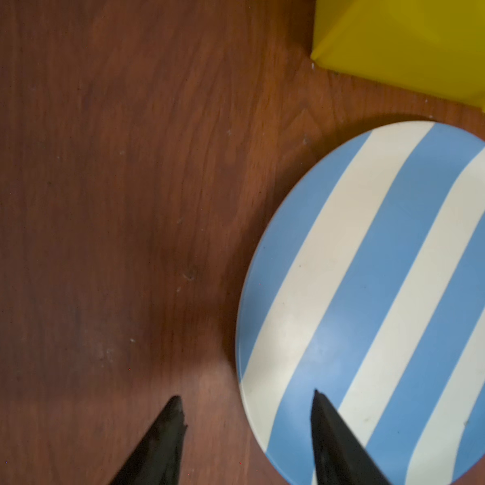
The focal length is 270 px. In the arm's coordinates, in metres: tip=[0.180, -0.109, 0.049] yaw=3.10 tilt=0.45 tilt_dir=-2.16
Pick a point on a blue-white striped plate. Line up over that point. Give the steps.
Blue-white striped plate: at (394, 300)
Where the gripper would land: (225, 354)
Gap right in the image ≈ 0.095 m
Gap up in the image ≈ 0.020 m
Image right, in the arm's axes = (cos(yaw), sin(yaw)) = (cos(3.10), sin(3.10)) = (-0.999, 0.042)
Image up, in the arm's axes = (-sin(yaw), cos(yaw)) = (-0.042, -0.999)
Move = gap right * image right + gap up * image up = 0.095 * (-0.999, 0.042) + 0.020 * (-0.042, -0.999) = (-0.096, -0.016) m
Target = tip + move = (0.180, -0.109) + (-0.096, -0.016) = (0.084, -0.125) m
Length of the move = sqrt((-0.096)^2 + (-0.016)^2) = 0.097 m
Lined up before the move (within 0.02 m)? 0.097 >= 0.02, so no
